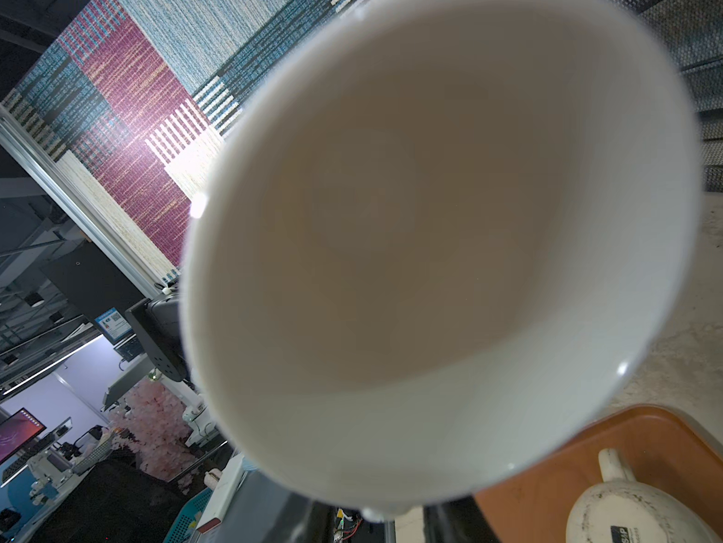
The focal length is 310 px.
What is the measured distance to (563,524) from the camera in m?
0.307

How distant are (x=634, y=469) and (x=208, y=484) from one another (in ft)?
3.146

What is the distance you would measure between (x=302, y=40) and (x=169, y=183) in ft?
1.295

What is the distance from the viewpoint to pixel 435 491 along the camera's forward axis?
0.212 ft

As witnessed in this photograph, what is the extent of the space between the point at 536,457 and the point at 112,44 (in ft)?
2.914

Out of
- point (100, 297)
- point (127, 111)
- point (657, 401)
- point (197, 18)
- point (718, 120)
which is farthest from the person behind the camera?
point (100, 297)

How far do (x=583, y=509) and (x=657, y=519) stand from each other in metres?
0.046

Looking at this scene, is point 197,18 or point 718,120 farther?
point 197,18

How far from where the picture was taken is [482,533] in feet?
0.189

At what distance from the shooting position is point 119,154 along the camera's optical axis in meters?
0.686

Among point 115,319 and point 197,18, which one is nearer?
point 197,18

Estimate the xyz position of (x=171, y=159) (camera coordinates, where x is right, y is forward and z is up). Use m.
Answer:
(-0.400, 0.687, 0.221)

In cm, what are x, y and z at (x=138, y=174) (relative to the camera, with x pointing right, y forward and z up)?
(-47.4, 69.6, 19.4)

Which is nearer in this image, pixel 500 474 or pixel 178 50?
pixel 500 474

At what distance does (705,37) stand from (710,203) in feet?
0.790

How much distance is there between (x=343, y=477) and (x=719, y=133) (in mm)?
744

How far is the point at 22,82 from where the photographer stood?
65.5 centimetres

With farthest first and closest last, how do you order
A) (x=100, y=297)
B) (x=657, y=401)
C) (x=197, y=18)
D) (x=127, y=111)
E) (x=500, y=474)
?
(x=100, y=297)
(x=127, y=111)
(x=197, y=18)
(x=657, y=401)
(x=500, y=474)

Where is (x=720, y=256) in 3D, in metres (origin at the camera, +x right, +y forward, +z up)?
(0.509, 0.408, 0.020)

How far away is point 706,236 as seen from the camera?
17.68 inches

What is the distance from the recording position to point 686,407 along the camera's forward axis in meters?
0.309

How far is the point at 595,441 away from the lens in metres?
0.343

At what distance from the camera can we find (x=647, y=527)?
0.201m
